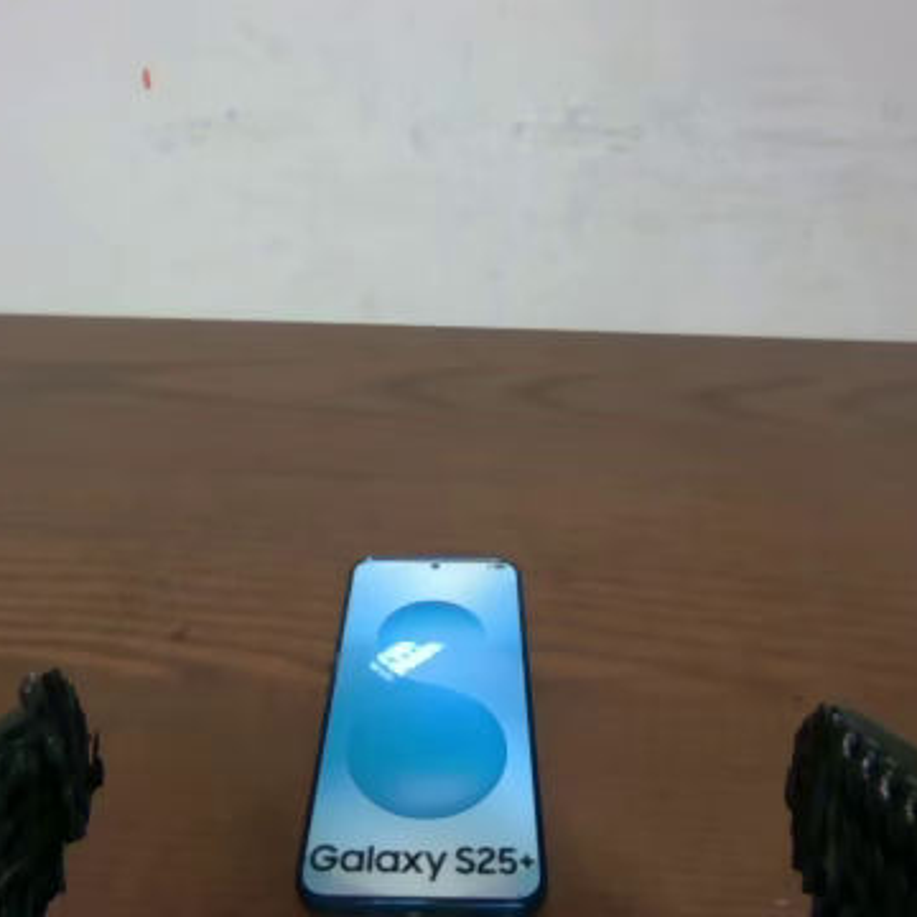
Question: how much do we translate the arm in the plane at right angles to the fingers to target the phone at x=421, y=844
I need it in millimeters.
Answer: Left: 6 millimetres and down: 146 millimetres.

Question: What is the distance between the camera and the phone at x=421, y=844 in millimeters?
Answer: Around 254 millimetres.

